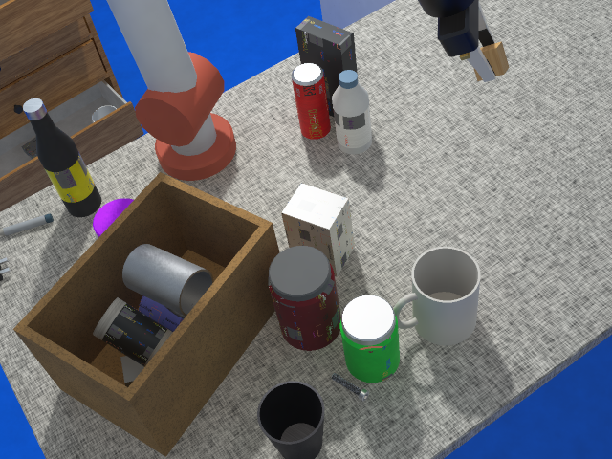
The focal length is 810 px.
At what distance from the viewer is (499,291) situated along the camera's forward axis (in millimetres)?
1177

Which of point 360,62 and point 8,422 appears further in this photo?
point 8,422

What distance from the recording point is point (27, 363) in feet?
3.93

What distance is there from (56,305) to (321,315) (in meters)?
0.35

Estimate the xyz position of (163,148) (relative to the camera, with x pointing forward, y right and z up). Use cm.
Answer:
(139.0, -24.4, 13.9)

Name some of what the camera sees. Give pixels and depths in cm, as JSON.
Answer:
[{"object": "marker", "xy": [27, 225], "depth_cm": 135.0}, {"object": "bolt", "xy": [351, 386], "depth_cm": 109.9}]

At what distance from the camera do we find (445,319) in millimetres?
1079

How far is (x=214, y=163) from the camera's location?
4.474 feet

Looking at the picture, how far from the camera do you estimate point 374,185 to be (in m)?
1.33

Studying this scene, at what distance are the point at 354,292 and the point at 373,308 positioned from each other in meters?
0.16

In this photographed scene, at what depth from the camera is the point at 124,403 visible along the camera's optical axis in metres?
0.97

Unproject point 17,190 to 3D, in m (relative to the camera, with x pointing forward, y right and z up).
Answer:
(2.539, -0.907, 0.122)

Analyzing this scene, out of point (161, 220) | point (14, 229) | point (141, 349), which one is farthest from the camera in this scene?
point (14, 229)

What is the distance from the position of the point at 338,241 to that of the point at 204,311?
0.25 meters

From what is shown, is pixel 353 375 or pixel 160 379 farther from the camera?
pixel 353 375

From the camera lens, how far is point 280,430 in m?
1.07

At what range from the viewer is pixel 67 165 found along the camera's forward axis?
1.27m

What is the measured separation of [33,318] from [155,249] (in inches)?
7.03
